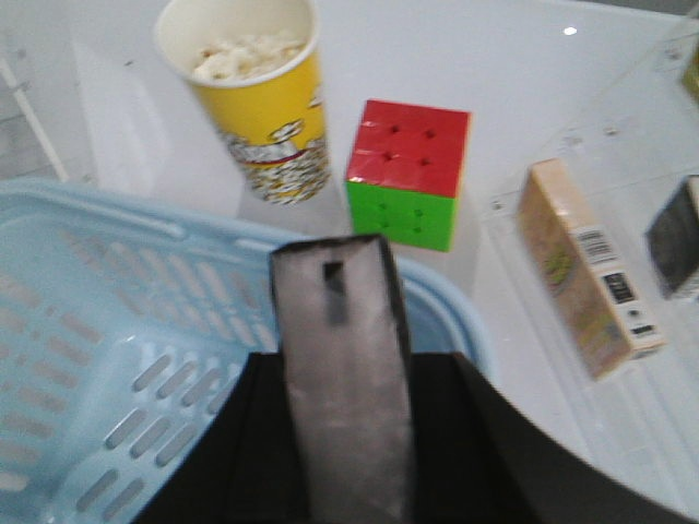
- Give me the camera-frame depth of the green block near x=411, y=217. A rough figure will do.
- 44 cm.
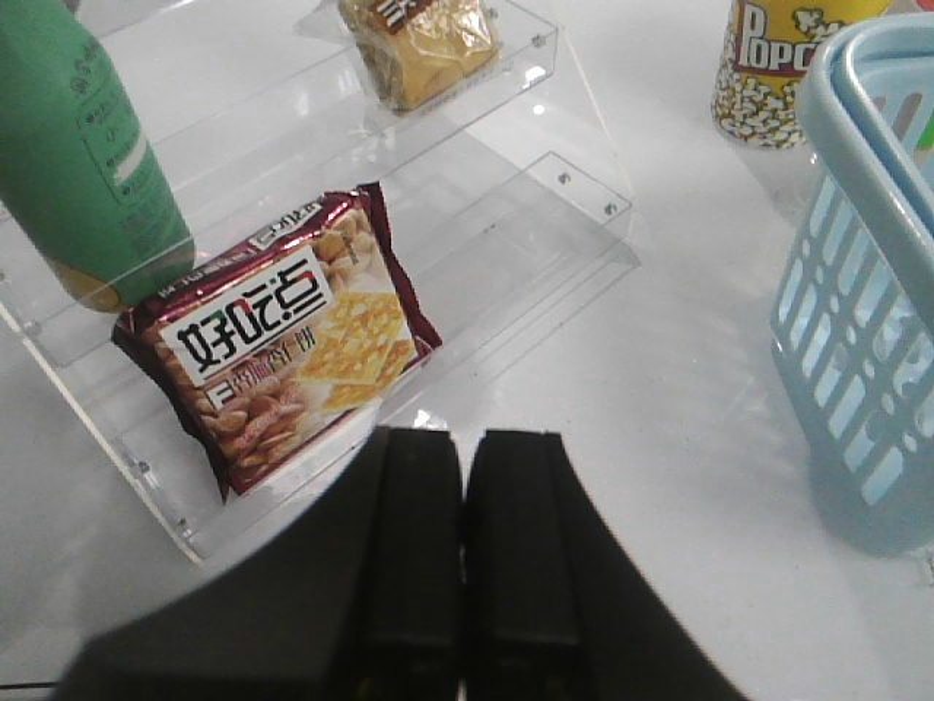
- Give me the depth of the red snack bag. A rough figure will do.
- 36 cm.
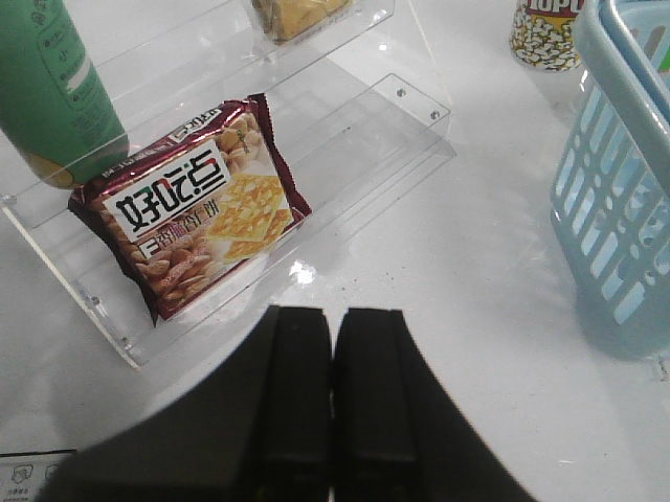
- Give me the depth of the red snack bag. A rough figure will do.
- 35 cm.
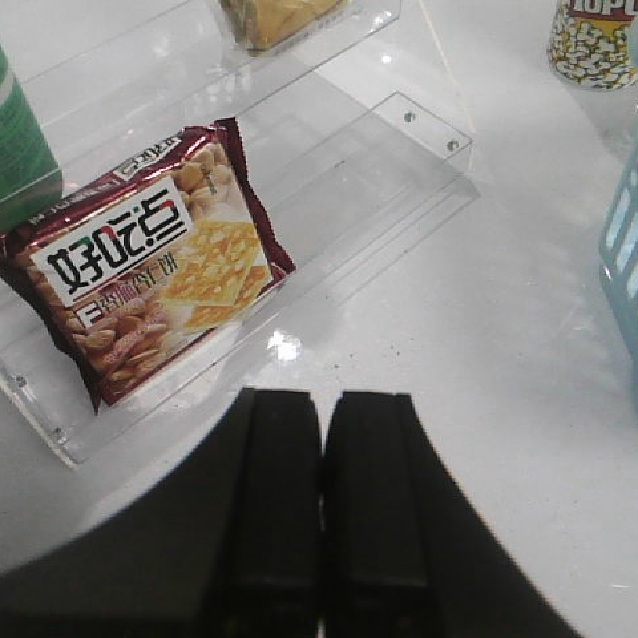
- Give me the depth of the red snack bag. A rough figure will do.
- 35 cm.
